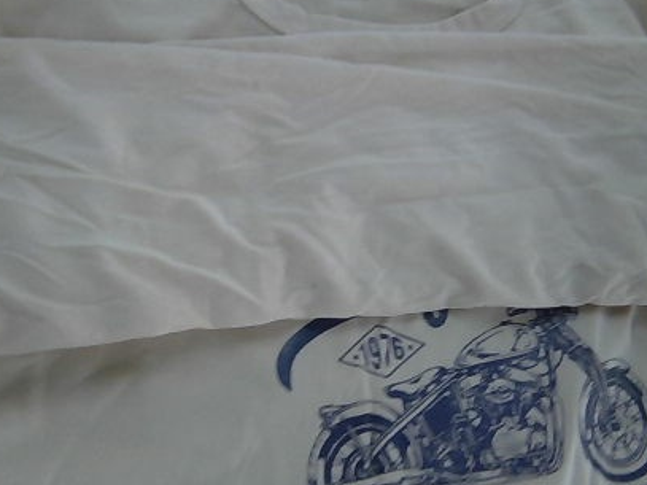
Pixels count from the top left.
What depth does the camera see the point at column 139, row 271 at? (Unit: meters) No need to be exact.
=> I'd estimate 0.29 meters.
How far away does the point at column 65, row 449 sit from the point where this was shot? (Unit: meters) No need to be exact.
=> Approximately 0.27 meters.
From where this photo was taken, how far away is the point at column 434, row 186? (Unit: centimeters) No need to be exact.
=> 34 centimeters.
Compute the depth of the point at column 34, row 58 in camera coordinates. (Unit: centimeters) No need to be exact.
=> About 30 centimeters.
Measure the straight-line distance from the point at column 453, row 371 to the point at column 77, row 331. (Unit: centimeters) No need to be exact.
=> That's roughly 16 centimeters.
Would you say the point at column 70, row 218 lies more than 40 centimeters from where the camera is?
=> No
